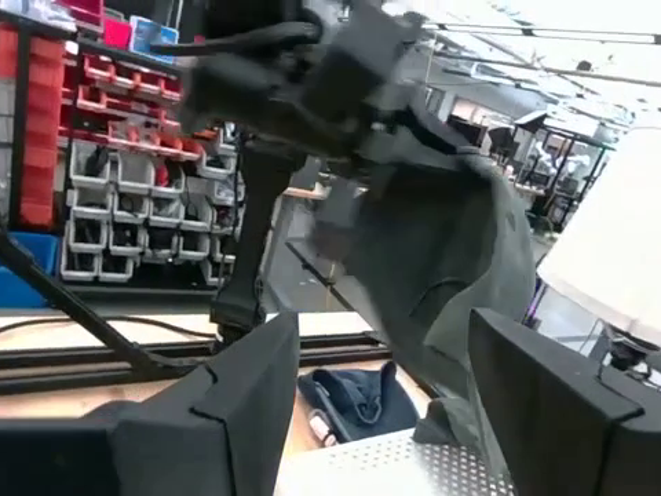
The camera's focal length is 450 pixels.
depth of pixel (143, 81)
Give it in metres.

2.01

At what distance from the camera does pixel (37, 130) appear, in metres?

2.23

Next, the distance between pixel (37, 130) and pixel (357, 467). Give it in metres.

2.45

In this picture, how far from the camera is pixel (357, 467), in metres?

0.47

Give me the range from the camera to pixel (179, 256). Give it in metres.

2.34

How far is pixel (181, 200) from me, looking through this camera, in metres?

2.25

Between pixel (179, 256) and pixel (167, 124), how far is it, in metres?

0.67

